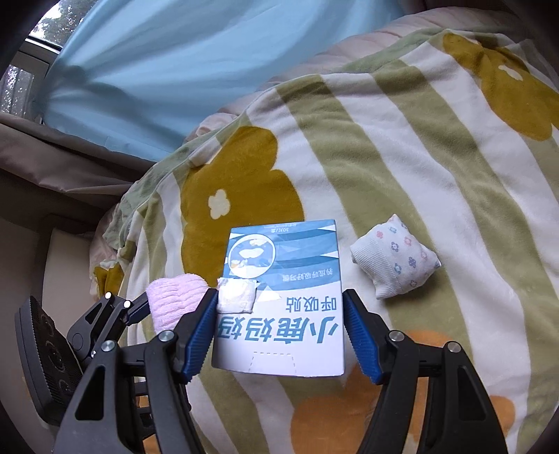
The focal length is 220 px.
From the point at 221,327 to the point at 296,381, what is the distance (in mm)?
157

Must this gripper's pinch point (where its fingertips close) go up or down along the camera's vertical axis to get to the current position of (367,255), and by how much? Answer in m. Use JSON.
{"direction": "up", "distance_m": 0.022}

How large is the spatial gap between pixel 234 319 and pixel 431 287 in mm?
175

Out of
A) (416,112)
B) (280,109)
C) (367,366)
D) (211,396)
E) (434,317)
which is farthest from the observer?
(280,109)

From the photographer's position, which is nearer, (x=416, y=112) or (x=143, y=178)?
(x=416, y=112)

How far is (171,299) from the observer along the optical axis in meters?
0.148

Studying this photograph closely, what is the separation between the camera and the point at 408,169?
20.2 cm

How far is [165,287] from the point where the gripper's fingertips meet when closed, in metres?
0.098

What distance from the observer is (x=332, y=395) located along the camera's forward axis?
180 millimetres

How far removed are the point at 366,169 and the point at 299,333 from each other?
0.196 m

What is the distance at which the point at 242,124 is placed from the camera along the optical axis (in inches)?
12.89

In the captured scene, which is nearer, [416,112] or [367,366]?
[367,366]

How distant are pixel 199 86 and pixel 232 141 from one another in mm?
403

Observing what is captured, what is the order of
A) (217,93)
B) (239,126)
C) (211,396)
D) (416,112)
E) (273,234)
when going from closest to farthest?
(273,234) < (416,112) < (211,396) < (239,126) < (217,93)

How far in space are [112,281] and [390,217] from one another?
2.054 ft

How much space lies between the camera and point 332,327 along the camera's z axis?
0.095 metres

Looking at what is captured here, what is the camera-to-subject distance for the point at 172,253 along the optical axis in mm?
386

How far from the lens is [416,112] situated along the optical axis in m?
0.204

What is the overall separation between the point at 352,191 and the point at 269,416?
30.9cm

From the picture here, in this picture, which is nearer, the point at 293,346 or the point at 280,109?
the point at 293,346

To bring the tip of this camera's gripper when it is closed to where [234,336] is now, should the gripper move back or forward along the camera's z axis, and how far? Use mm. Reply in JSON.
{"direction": "back", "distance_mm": 29}

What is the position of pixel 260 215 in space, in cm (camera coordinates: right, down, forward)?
(-2.5, -3.1, 28.2)

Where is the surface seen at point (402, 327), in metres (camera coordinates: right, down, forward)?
(0.114, 0.082, 0.164)

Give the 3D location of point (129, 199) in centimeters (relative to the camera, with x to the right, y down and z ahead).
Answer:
(-40.8, -10.7, 47.4)

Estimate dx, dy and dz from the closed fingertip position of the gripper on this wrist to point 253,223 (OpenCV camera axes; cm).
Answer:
(-3.6, -5.8, 15.7)

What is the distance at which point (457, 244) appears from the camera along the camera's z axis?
6.08 inches

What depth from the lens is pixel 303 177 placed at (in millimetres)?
255
